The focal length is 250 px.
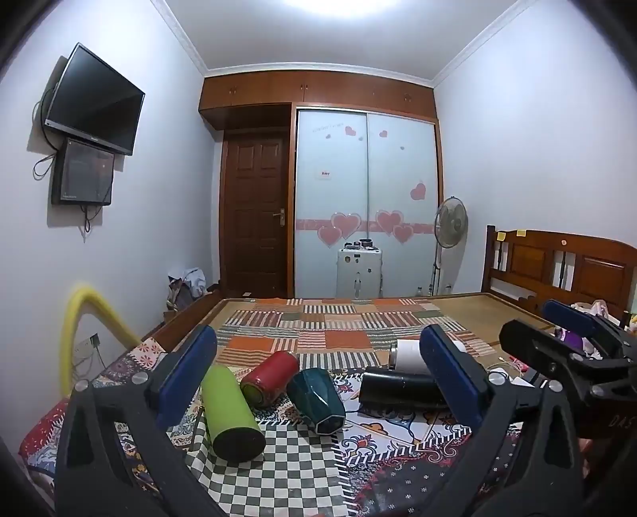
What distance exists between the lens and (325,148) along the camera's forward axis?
218.7 centimetres

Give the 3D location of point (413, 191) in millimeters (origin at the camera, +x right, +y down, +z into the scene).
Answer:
(935, -652, 2261)

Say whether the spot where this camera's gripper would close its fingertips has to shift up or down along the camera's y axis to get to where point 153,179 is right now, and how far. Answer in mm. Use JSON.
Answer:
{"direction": "up", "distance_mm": 613}

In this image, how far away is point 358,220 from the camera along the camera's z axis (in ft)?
7.506

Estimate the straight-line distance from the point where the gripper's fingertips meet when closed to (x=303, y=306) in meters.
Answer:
1.267

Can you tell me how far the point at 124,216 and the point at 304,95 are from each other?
1.941 meters

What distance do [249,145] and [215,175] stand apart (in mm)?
557

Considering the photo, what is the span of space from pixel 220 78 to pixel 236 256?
212.7 centimetres

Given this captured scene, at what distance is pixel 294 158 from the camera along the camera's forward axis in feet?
7.072

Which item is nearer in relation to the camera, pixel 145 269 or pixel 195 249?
pixel 145 269

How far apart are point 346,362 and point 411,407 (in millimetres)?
513

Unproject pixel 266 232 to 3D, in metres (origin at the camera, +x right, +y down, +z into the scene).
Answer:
(-0.622, -0.289, 2.862)

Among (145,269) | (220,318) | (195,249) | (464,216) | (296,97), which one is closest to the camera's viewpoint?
(220,318)

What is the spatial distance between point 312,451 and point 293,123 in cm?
241.1

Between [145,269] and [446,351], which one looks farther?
[145,269]

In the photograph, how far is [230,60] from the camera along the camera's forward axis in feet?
5.837

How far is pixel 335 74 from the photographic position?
2.027 m

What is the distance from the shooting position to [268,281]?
292.9 centimetres

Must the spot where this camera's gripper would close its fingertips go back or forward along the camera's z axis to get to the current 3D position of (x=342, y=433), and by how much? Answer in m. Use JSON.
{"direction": "forward", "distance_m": 0.142}

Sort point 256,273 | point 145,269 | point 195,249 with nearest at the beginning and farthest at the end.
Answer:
point 145,269
point 195,249
point 256,273

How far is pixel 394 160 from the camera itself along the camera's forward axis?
221.6 centimetres

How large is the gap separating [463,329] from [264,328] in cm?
94.4

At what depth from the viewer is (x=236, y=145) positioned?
270.7cm

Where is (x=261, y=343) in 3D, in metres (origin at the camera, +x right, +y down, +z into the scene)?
(-0.231, 0.348, 0.917)

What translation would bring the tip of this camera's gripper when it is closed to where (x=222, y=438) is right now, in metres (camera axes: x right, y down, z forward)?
(-0.107, 0.166, 0.068)

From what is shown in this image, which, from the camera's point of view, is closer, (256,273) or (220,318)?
(220,318)

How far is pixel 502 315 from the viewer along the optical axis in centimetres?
110.7
